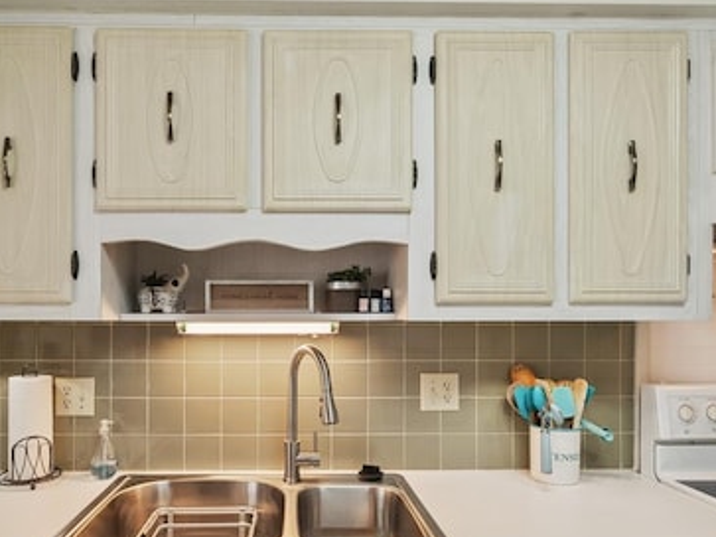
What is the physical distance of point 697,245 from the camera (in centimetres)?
162

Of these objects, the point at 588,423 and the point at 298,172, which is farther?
the point at 588,423

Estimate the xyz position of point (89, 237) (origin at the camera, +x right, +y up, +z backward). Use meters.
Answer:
(-0.66, 0.07, -1.44)

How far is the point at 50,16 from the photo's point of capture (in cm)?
149

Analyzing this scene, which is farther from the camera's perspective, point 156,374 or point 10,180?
point 156,374

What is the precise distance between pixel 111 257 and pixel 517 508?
119cm

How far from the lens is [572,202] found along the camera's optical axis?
1583 mm

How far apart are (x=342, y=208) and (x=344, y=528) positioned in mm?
868

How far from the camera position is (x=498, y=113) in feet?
5.18

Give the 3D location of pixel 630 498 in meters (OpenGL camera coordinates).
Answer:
(0.69, -0.59, -1.58)

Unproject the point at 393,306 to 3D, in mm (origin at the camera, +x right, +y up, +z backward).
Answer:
(91, -110, -1667)

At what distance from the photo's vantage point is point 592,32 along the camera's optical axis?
64.3 inches

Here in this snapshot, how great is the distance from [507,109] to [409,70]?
0.86ft

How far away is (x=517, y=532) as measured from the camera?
130 cm

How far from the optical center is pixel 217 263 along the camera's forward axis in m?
1.76

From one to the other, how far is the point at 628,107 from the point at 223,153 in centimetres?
101

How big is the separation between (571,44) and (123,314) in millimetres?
1329

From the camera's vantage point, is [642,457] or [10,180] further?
[642,457]

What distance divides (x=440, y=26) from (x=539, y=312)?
29.7 inches

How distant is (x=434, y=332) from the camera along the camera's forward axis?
1832 mm

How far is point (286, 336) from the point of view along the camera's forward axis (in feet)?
5.83
